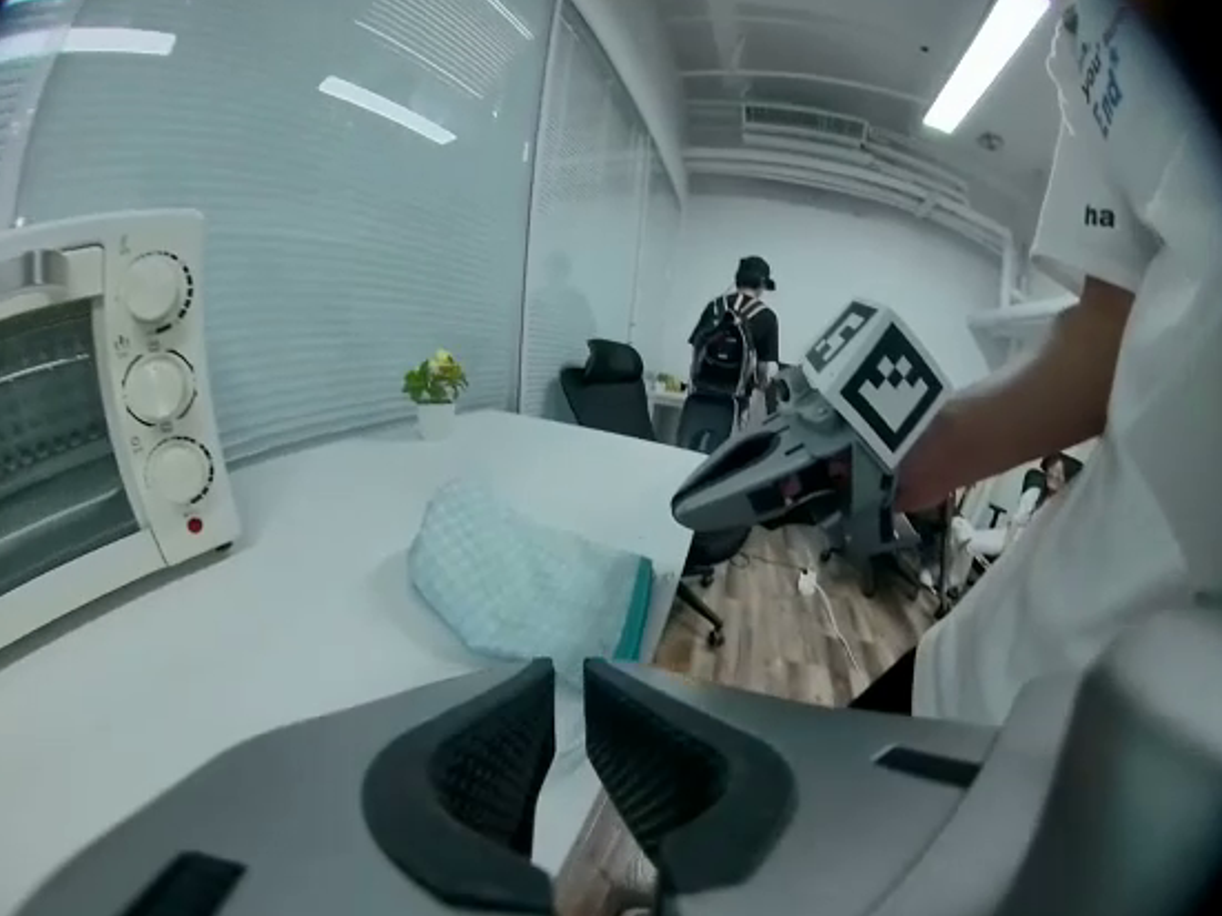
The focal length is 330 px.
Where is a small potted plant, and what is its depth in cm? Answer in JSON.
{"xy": [438, 382], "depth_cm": 54.2}
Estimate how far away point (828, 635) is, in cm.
125.1
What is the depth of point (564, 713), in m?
0.170
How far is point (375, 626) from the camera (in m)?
0.203
